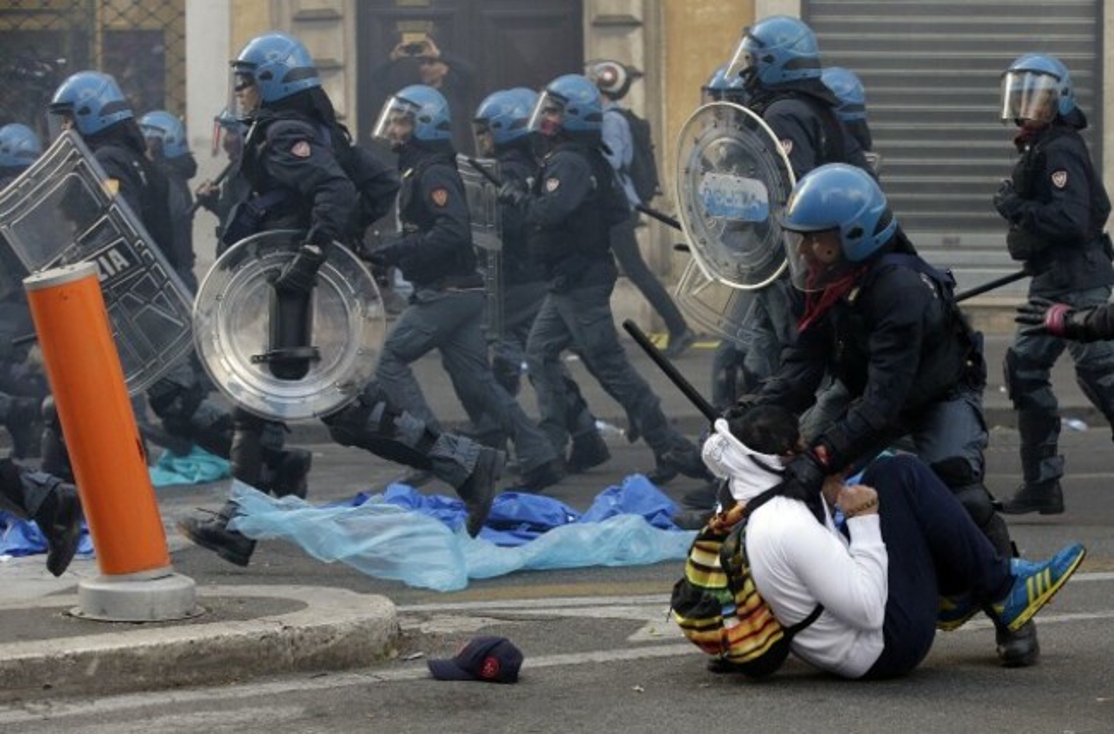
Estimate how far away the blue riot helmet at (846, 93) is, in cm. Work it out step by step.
Opposite edges: (834, 66), (860, 119)
Physical span ≈ 27.9 cm
Apparent span = √((860 - 834)² + (119 - 66)²) = 59 px
Focal length ≈ 2650 px
Distance = focal length × physical span / apparent span = 2650 × 27.9 / 59 = 1253.1 cm
